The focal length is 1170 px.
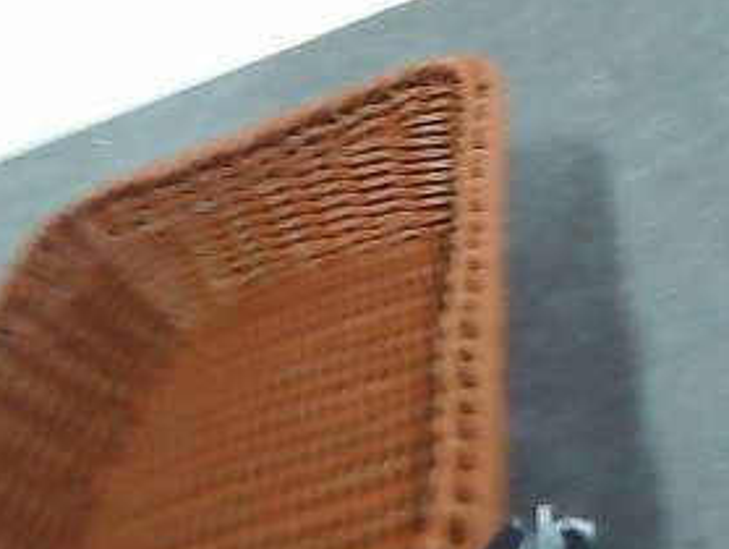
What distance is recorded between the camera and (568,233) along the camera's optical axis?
1.388ft

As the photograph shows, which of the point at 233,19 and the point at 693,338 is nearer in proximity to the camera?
the point at 693,338

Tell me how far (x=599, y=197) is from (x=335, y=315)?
0.352 feet

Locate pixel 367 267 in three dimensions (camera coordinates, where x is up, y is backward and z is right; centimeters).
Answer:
(0.2, -45.1, 0.1)

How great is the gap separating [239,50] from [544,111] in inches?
11.47

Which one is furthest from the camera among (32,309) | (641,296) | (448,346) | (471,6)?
(471,6)

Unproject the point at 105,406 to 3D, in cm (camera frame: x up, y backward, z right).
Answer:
(-4.6, -42.9, -8.9)

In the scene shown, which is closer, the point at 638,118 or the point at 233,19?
the point at 638,118

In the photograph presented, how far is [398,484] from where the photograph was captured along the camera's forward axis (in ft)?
1.094

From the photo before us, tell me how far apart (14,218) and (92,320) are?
0.275 meters

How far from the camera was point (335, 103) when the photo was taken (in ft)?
1.431

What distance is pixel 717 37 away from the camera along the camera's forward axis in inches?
19.79

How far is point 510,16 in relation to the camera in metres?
0.635

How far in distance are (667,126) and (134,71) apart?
0.412 metres

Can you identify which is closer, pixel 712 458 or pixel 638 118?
pixel 712 458

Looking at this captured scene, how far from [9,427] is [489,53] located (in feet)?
1.047

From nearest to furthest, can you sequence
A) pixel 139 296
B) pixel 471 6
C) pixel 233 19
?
pixel 139 296, pixel 471 6, pixel 233 19

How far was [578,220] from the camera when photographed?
426 millimetres

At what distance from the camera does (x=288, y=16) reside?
29.17 inches

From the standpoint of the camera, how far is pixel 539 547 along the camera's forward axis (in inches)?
4.59

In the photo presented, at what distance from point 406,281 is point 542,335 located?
2.69 inches

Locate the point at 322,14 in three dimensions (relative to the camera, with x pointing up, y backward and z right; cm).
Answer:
(15.8, -73.8, -2.4)

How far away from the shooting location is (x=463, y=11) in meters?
0.674
